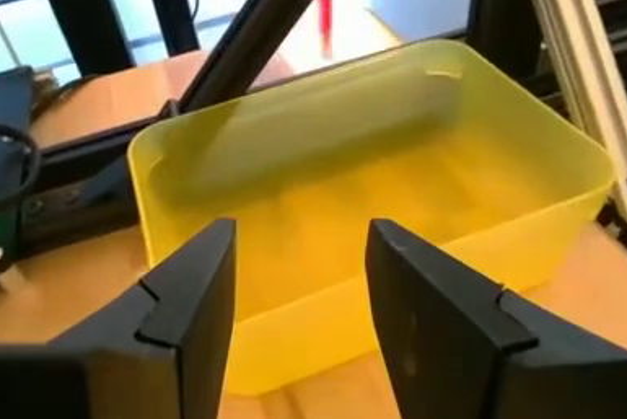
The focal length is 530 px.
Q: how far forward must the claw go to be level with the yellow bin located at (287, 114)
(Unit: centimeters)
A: Around 18.1 cm
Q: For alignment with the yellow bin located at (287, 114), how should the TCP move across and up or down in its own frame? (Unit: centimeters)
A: 0.5 cm right; 2.3 cm down
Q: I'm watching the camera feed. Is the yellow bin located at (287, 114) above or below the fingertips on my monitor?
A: Above
